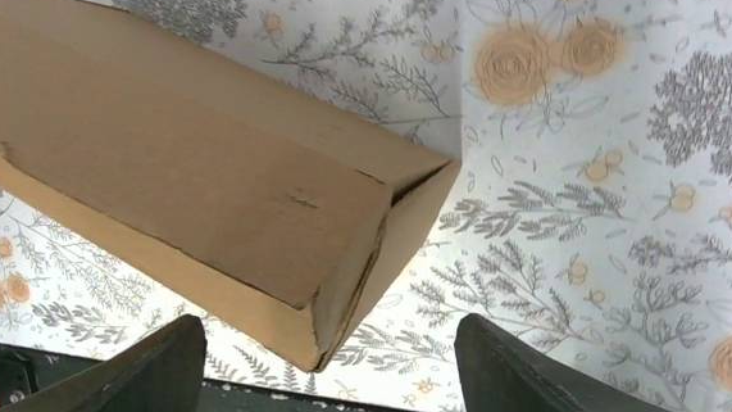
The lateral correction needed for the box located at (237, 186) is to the left.
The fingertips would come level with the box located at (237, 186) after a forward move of 4.2 cm.
